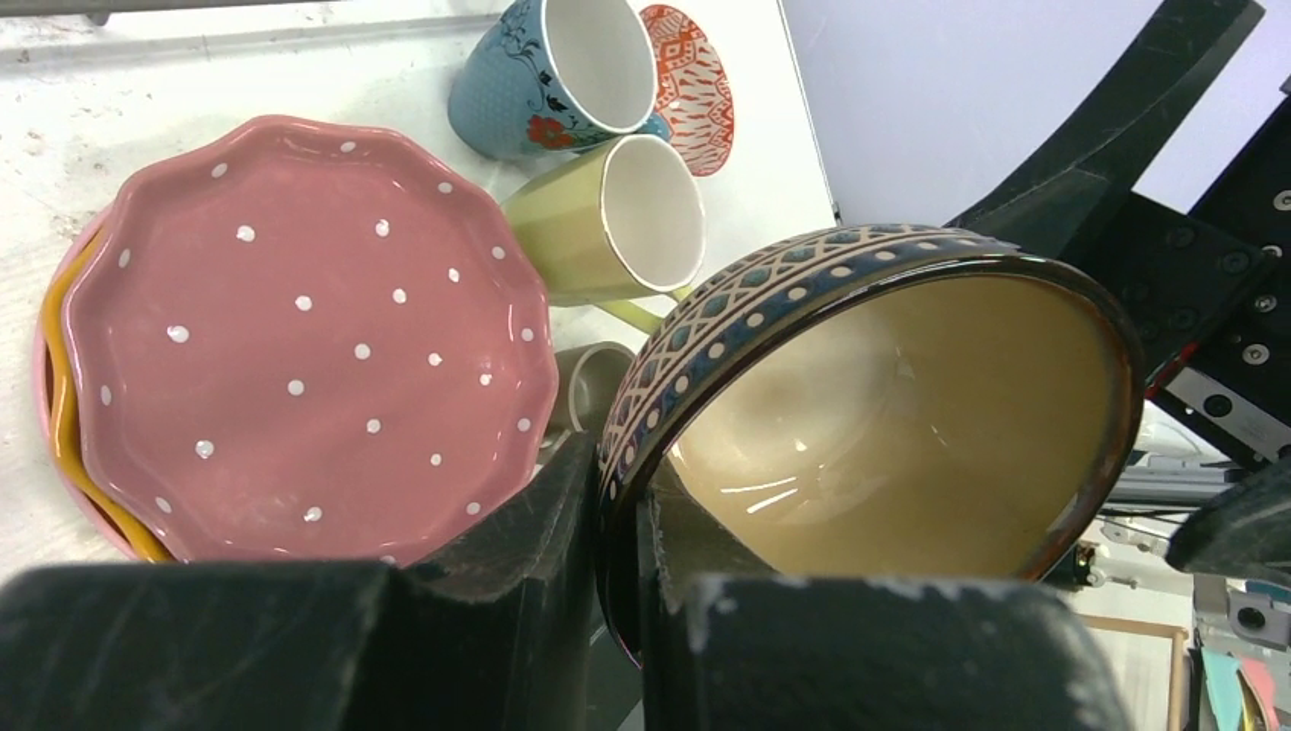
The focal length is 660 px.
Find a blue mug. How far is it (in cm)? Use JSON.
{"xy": [557, 79], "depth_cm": 30.7}
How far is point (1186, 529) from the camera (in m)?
0.116
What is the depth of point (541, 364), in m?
0.342
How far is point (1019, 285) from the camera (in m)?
0.120
